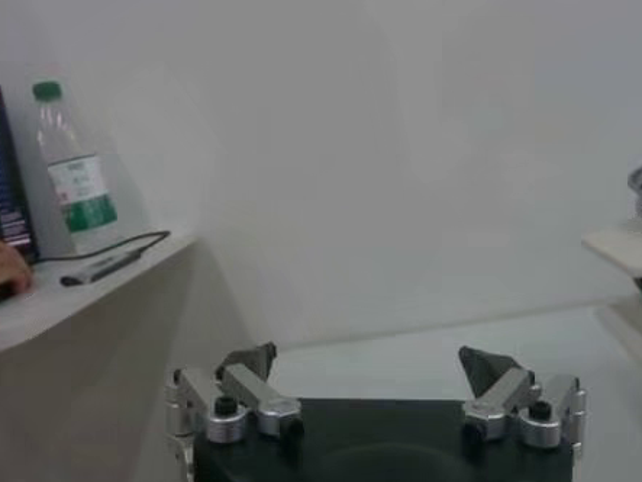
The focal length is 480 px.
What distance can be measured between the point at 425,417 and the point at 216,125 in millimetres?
596

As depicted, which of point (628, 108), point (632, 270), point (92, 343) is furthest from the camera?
point (92, 343)

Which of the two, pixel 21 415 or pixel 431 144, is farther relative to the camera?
pixel 21 415

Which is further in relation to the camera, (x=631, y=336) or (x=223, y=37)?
(x=223, y=37)

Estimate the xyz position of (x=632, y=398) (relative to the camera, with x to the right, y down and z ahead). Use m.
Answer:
(0.297, 0.150, 0.433)

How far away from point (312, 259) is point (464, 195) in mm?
233

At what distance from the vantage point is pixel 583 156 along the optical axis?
0.588 meters

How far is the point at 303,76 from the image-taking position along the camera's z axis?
0.638 meters

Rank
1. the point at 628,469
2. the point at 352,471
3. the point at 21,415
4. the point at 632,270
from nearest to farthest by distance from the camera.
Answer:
1. the point at 352,471
2. the point at 632,270
3. the point at 628,469
4. the point at 21,415

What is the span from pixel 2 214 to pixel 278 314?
0.448m

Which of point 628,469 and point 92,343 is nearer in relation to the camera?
point 628,469

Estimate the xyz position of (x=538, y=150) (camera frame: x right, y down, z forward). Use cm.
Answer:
(28.2, -11.7, 59.8)

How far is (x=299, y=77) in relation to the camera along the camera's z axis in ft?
2.098

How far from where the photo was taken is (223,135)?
0.681m

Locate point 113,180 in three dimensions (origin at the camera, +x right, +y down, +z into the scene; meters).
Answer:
(-0.311, -0.091, 0.735)

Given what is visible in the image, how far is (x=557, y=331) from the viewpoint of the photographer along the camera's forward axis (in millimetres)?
581

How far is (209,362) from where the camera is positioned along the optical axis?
2.558ft

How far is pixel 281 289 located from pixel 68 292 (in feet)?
0.987

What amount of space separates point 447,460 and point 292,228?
571 mm

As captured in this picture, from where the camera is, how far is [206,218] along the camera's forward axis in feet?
2.354

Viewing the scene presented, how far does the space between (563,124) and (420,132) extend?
0.180 meters

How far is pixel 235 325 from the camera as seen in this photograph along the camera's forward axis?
75.2 cm

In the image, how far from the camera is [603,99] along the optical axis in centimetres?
56.8
